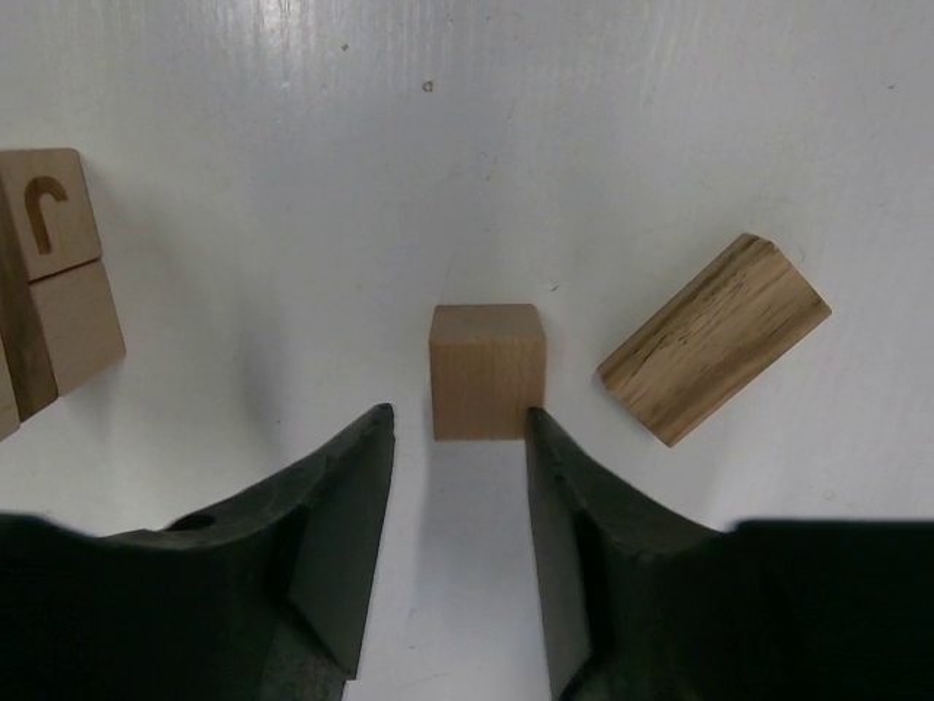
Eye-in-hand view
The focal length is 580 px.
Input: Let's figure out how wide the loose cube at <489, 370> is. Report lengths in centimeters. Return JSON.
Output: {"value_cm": 2.9}
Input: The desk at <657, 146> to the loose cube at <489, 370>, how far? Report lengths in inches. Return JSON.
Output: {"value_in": 3.0}
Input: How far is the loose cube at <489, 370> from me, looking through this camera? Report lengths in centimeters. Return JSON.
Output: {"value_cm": 14.8}
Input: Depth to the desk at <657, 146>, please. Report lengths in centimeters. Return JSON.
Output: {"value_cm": 15.4}
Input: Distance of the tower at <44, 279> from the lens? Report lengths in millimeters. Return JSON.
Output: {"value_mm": 140}
